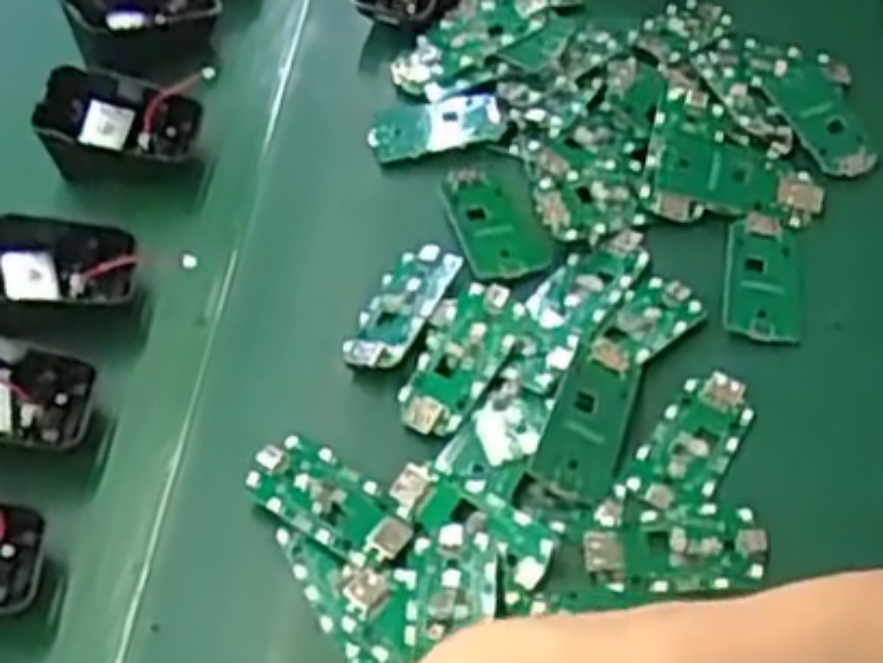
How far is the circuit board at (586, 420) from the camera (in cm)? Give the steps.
Endpoints: (622, 342), (560, 501)
True span ≈ 6.5 cm
Span in the image = √((622 - 560)² + (501 - 342)²) = 171 px
Focal length ≈ 1290 px
Distance = focal length · true span / span in the image = 1290 · 6.5 / 171 = 49.0 cm
